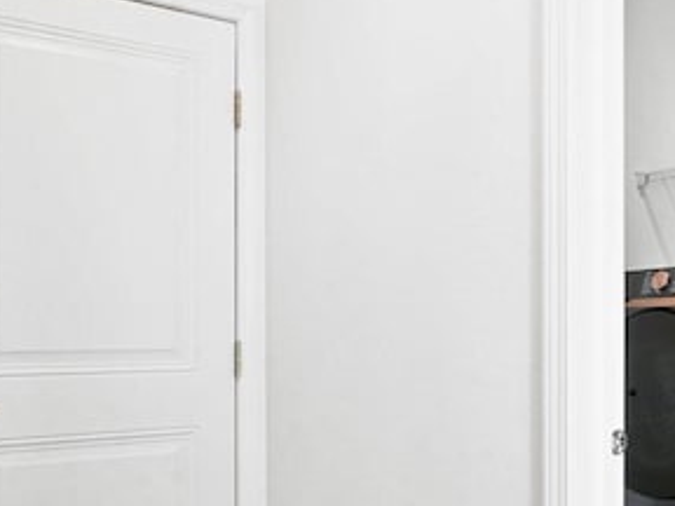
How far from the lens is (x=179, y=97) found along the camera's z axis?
2402 mm

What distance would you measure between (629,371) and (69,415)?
1615mm

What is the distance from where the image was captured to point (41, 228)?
222 cm

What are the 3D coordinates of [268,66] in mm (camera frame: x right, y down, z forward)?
(-188, -530, 2497)

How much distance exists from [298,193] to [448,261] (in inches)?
29.3

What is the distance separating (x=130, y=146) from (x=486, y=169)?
116 centimetres

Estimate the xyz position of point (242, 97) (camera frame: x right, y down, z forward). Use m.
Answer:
(-0.26, -0.44, 2.47)

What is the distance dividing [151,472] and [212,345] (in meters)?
0.38

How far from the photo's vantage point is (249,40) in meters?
2.50

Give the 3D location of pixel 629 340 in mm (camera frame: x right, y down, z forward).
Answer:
(904, 269, 2458)

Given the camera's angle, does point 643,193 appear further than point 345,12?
Yes

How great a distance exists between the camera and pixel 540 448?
1.31m

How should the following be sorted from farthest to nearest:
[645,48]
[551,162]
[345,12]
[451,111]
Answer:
[645,48] > [345,12] > [451,111] > [551,162]

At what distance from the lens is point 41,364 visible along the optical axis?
7.23 ft

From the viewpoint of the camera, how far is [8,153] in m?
2.21

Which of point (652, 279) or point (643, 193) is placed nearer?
point (652, 279)

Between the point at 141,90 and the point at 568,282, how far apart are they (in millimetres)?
1465

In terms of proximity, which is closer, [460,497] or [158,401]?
[460,497]

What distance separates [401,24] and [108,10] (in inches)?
36.3

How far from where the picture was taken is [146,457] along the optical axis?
2284 mm

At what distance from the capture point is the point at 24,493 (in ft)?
7.08

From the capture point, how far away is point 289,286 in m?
2.29

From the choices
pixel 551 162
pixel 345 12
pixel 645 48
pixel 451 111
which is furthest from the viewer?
pixel 645 48
